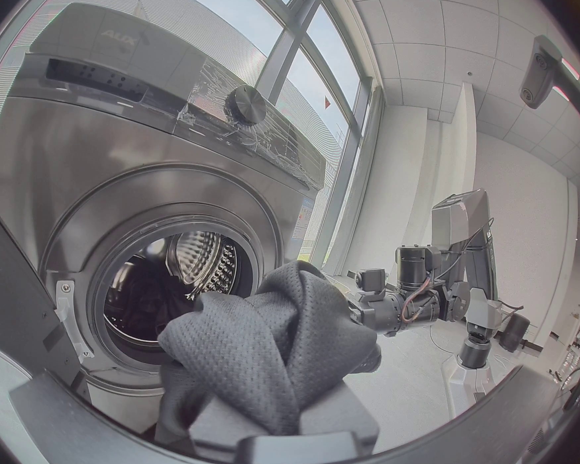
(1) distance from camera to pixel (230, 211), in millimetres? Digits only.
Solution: 258
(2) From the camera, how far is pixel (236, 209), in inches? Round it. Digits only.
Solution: 10
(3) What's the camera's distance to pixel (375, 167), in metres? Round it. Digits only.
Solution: 2.20
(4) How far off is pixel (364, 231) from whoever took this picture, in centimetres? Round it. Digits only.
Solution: 232
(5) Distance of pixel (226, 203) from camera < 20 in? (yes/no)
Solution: Yes
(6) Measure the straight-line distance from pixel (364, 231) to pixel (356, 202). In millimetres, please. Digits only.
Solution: 439
